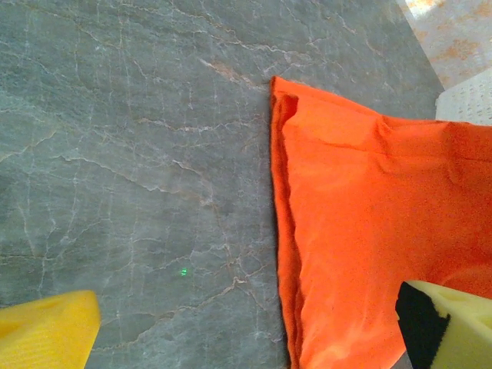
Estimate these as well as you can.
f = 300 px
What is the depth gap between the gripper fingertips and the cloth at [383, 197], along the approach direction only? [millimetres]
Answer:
239 millimetres
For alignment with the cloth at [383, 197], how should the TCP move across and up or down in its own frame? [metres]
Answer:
0.158 metres to the right; 0.092 metres down
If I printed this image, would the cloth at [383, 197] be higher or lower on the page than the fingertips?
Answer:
higher
